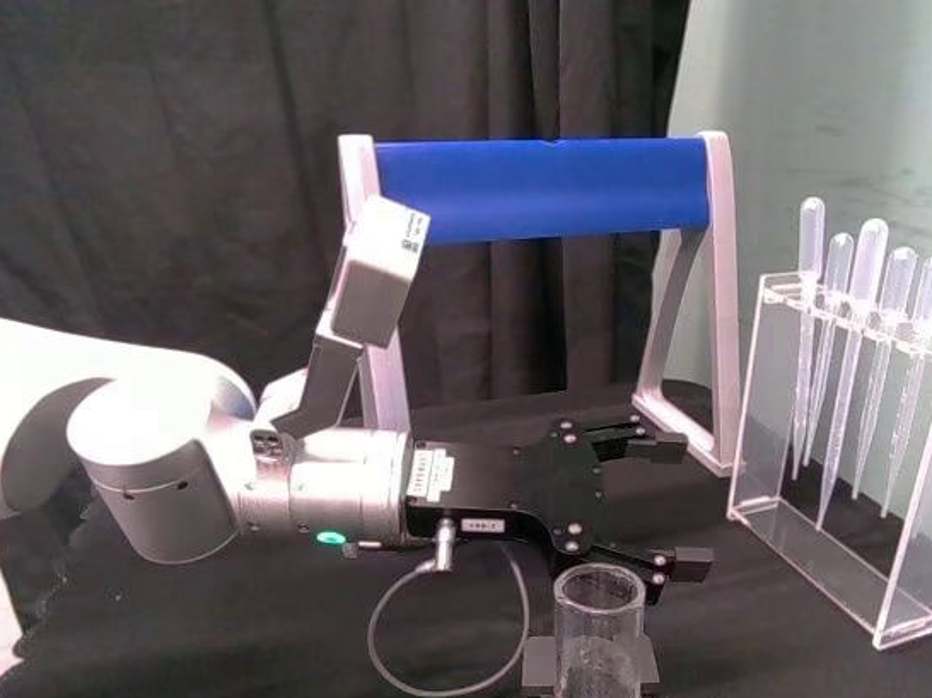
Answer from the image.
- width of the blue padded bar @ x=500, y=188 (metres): 0.067
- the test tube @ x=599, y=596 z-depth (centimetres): 14.9
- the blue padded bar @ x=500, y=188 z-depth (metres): 0.487
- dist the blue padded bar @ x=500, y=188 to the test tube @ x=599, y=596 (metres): 0.399
